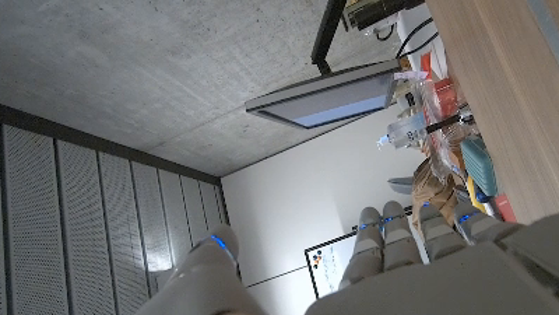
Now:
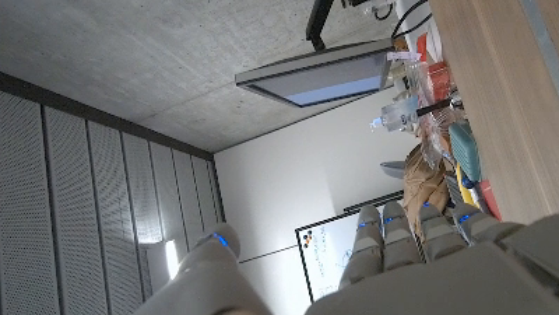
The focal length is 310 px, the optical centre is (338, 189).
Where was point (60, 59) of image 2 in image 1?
[73, 94]
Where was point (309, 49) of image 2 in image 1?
[315, 73]
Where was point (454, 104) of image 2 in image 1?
[464, 119]
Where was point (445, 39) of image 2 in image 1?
[452, 57]
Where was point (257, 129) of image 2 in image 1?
[263, 152]
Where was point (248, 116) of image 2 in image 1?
[254, 140]
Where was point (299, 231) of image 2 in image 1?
[308, 252]
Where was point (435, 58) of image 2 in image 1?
[440, 75]
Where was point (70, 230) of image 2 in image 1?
[82, 261]
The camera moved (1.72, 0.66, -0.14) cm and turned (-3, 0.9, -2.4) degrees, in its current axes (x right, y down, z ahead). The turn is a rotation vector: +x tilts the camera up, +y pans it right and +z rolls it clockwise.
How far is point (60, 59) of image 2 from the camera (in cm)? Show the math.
Same point in image 1: (73, 94)
Lens distortion: small, but non-square pixels can throw off triangulation
Depth ≈ 131.6 cm
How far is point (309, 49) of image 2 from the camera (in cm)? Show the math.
Same point in image 1: (315, 73)
Lens distortion: small, but non-square pixels can throw off triangulation
Depth ≈ 170.8 cm
